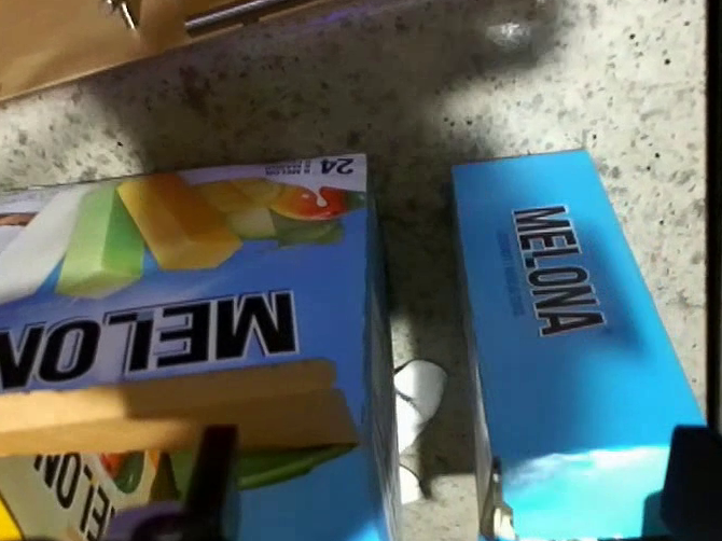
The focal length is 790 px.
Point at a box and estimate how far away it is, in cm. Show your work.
Location: (584, 393)
Endpoints: (476, 391), (687, 380)
Apparent size = √((687 − 476)² + (391 − 380)²) = 211 px
Real size ≈ 6.7 cm
Depth = focal length × real size ÷ apparent size = 790 × 6.7 ÷ 211 = 25.1 cm
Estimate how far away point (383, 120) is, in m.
0.396
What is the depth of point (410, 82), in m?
0.382
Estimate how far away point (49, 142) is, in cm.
42.3
